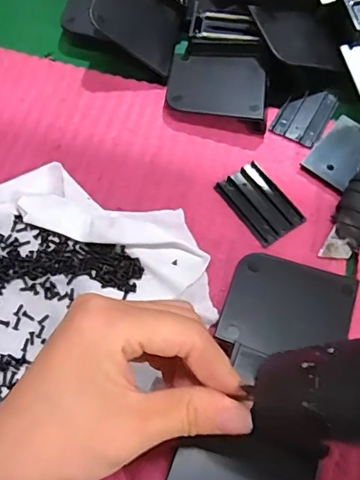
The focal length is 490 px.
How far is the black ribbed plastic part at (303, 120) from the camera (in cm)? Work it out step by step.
Opposite edges: (326, 91), (296, 143)
Real size ≈ 4.3 cm
Size in the image = √((326 − 296)² + (143 − 91)²) = 60 px
Distance = focal length × real size ÷ size in the image = 490 × 4.3 ÷ 60 = 35.1 cm
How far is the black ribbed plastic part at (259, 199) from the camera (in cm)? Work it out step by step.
Opposite edges: (234, 173), (286, 235)
Real size ≈ 5.4 cm
Size in the image = √((286 − 234)² + (235 − 173)²) = 81 px
Distance = focal length × real size ÷ size in the image = 490 × 5.4 ÷ 81 = 32.7 cm
